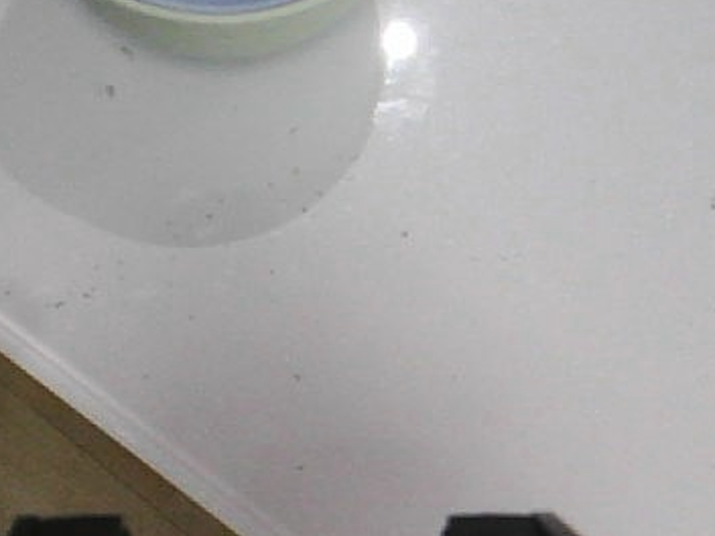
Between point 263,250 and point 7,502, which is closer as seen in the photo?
point 263,250

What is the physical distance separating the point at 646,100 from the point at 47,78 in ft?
0.684

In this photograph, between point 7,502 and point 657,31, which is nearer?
point 657,31

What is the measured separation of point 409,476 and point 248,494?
0.050 metres

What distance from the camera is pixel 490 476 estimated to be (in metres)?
0.314

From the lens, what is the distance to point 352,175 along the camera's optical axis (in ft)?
1.129

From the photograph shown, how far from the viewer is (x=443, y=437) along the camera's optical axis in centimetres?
31.7

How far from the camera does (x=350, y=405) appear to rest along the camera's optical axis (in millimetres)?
317

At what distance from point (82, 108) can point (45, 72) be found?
0.019 metres

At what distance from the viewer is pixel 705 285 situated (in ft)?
1.125

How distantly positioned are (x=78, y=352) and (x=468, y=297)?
0.128m

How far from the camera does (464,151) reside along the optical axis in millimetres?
351

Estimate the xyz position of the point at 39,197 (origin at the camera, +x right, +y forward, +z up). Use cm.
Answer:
(-10.7, 33.0, 2.4)

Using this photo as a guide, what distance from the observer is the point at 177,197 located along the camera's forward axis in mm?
335

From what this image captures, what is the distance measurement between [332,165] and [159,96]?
0.213ft

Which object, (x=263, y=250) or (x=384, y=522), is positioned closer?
(x=384, y=522)

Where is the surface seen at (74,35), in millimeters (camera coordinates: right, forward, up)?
(-100, 351, 82)

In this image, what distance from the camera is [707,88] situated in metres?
0.369

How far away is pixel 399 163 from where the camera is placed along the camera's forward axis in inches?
13.68

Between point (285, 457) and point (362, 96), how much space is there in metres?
0.130

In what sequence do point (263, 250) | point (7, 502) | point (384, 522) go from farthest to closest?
point (7, 502) → point (263, 250) → point (384, 522)

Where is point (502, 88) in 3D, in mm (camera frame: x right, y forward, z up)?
(50, 361, 63)

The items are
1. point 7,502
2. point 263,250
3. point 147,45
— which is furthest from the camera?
point 7,502
